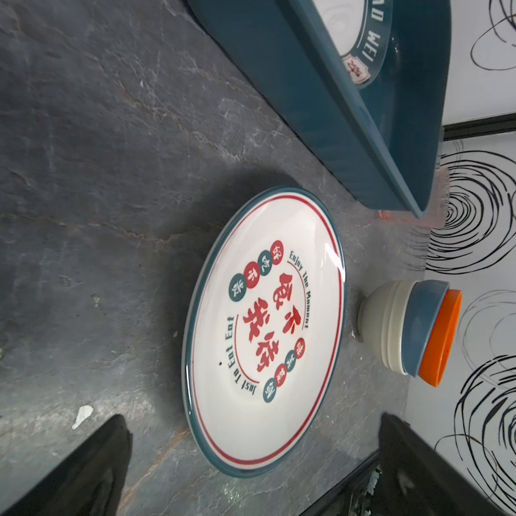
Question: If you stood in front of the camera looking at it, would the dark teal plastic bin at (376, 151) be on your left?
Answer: Yes

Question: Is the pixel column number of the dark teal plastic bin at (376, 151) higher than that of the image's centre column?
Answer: Yes

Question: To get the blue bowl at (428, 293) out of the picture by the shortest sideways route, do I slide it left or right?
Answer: Right

